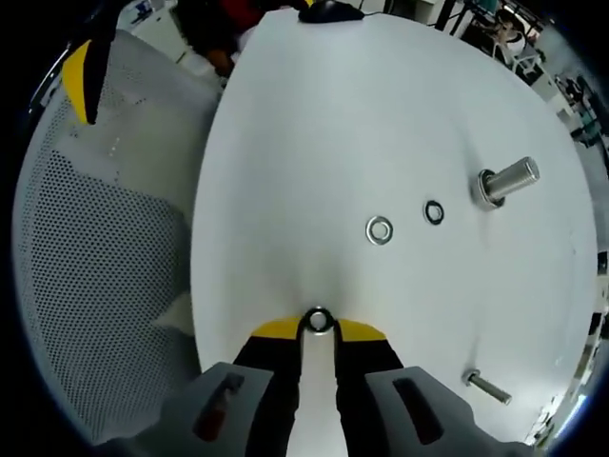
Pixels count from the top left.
Q: Tell me the distance between the camera and the washer at (319,321).
A: 4.9 inches.
Q: I need to know which of the spot at (309,121) and the spot at (409,315) is farther from the camera.
A: Looks like the spot at (309,121).
Q: How far back from the lens is the spot at (284,129)?
A: About 5.8 inches.
Q: Estimate the distance from the camera to the spot at (193,208).
A: The spot at (193,208) sits about 5.8 inches away.
Q: In this picture, how far from the camera is the spot at (218,267)?
A: Maybe 5.2 inches.
